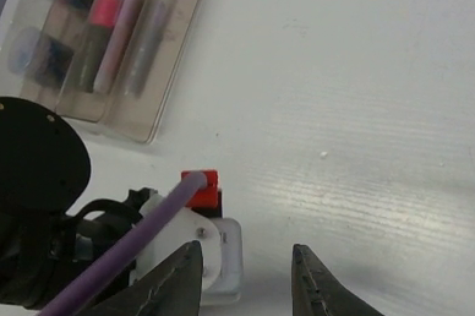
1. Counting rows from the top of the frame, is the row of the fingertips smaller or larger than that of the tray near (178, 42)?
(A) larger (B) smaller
A
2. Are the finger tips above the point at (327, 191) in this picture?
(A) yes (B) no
B
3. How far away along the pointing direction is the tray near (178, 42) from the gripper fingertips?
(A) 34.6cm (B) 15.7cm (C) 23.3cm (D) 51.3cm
A
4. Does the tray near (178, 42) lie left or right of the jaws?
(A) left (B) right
A
